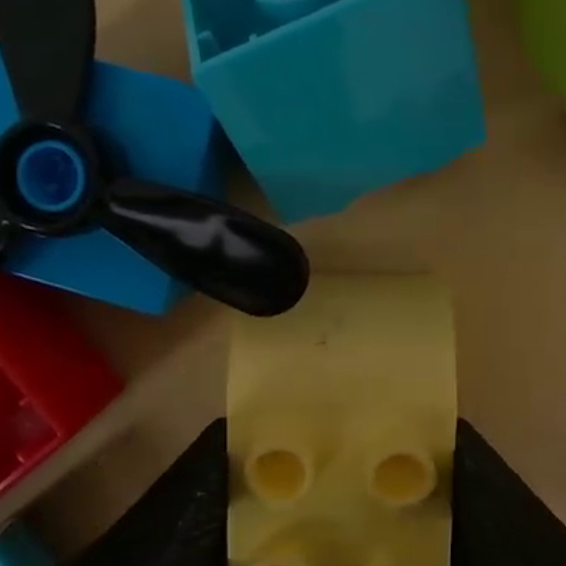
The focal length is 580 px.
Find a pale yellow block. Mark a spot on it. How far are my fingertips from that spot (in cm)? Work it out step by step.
Where the fingertips would meet: pixel (336, 451), depth: about 9.5 cm
Pale yellow block: pixel (342, 383), depth: about 7.8 cm
Ahead = object depth - fingertip depth = 7.8 - 9.5 = -1.7 cm
Right of the fingertips: about 0.1 cm
Down from the fingertips: about -1.5 cm
Distance = sqrt(ahead^2 + right^2 + down^2) = sqrt((-1.7)^2 + 0.1^2 + (-1.5)^2) = 2.3 cm
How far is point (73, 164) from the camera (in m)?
0.072
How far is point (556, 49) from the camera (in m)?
0.066
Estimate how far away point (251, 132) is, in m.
0.072
